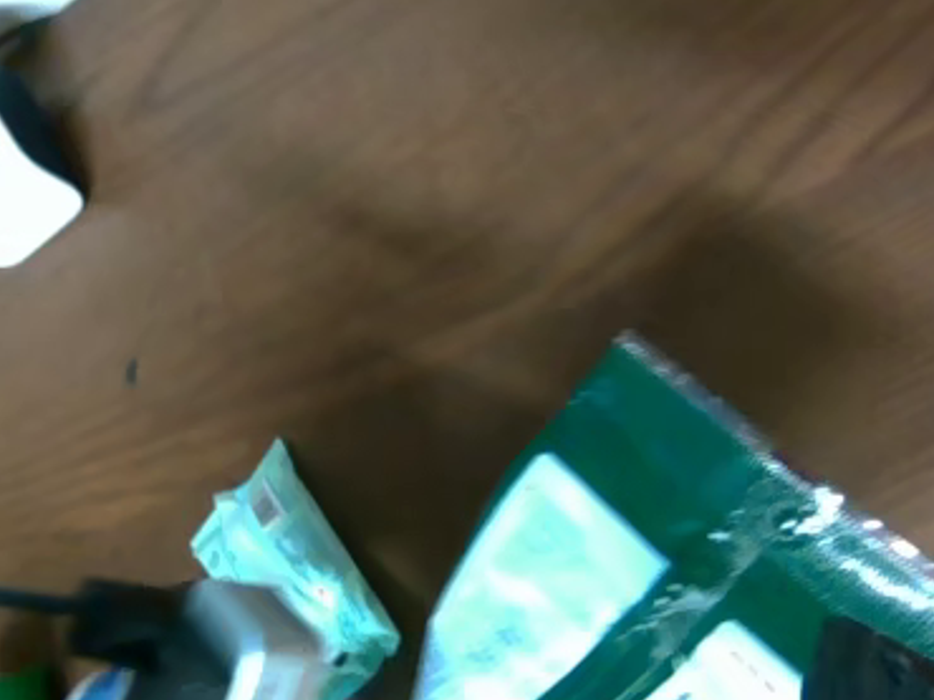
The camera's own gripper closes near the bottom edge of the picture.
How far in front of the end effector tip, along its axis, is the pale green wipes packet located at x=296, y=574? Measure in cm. 27.5 cm
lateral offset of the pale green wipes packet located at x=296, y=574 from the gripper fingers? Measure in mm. Left 43 mm
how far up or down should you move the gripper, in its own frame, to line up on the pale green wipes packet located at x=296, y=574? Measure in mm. Down 189 mm
